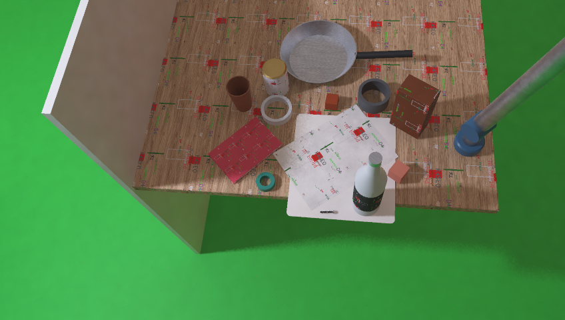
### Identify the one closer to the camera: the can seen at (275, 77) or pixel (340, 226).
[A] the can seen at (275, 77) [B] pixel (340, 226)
A

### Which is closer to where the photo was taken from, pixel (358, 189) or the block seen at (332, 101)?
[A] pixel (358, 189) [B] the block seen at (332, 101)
A

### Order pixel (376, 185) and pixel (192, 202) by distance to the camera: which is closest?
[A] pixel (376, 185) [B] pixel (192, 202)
A

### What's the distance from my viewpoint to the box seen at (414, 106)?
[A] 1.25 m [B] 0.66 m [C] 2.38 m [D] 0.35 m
A

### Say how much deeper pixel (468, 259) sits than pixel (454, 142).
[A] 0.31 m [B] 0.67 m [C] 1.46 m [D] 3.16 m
B

